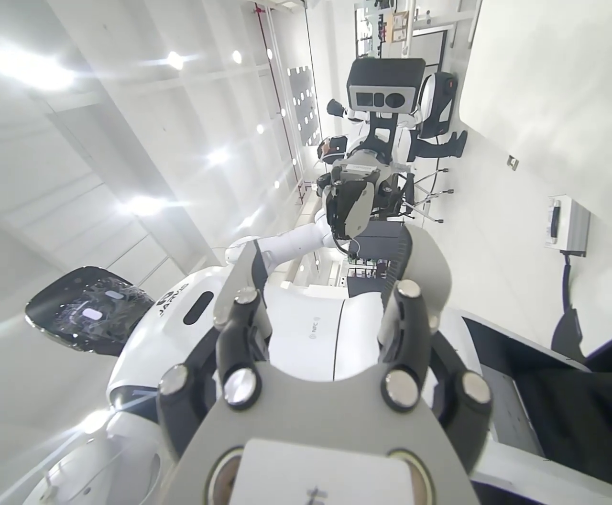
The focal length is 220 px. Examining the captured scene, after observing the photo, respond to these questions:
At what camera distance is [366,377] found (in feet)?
0.201

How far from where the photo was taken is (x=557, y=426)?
1.219 feet

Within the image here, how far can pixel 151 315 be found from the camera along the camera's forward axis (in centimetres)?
39.9

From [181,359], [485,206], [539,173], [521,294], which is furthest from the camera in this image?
[485,206]

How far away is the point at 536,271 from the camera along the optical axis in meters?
1.174

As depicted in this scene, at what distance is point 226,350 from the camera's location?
6.8cm

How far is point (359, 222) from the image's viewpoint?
8.42 inches

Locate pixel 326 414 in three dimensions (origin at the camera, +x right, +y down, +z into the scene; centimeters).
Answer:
(0.0, 4.6, 5.5)

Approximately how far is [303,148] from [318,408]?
25.670ft

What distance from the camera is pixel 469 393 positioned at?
0.062 m

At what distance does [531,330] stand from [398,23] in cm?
287.3

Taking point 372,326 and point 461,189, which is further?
point 461,189

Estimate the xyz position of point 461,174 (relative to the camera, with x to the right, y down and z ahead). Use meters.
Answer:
(1.440, -0.647, 2.237)

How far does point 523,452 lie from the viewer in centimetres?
28.6

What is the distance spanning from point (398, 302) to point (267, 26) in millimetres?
7960

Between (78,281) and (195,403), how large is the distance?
2.248ft

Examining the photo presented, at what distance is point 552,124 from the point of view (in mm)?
247

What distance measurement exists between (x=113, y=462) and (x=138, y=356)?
130 mm

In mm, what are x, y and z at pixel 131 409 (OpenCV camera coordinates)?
(-306, 275, 338)

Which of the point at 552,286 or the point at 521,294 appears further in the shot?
the point at 521,294

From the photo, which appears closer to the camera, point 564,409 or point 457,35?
point 564,409

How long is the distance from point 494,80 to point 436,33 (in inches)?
134.45

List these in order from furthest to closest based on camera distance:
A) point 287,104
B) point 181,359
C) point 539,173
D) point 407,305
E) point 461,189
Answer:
point 287,104 > point 461,189 > point 181,359 > point 539,173 > point 407,305
